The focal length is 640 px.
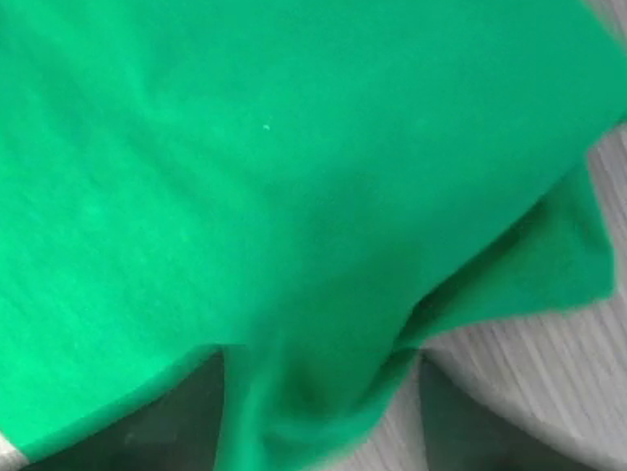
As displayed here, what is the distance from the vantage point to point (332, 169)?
0.146 metres

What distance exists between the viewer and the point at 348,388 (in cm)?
16.1

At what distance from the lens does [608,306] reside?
177 millimetres

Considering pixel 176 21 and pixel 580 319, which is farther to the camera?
pixel 580 319

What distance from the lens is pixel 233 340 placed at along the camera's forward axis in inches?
6.46

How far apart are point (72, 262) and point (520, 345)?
0.129 metres

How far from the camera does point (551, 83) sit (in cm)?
13.2

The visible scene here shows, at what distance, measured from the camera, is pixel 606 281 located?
0.547 feet

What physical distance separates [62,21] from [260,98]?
0.058 metres

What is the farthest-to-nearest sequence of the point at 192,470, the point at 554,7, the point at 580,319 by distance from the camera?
the point at 580,319, the point at 554,7, the point at 192,470

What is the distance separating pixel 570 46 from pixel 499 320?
0.081m

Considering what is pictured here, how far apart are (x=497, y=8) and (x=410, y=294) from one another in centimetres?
6.5

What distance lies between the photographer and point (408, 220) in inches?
5.66

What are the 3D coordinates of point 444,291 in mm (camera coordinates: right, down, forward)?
(31, 14, 152)

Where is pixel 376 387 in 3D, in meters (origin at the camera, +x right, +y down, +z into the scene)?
(0.016, 0.040, 0.163)

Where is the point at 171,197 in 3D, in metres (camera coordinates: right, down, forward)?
(-0.036, -0.009, 0.163)

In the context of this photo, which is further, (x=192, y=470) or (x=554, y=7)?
(x=554, y=7)

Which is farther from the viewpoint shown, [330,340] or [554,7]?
[330,340]

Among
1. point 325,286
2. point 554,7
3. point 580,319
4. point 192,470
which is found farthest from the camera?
point 580,319

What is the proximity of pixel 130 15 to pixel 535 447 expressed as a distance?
133 millimetres

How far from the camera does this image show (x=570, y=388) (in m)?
0.181

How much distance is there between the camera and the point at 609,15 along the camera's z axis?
0.170 meters

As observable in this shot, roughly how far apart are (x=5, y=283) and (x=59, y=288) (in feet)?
0.055
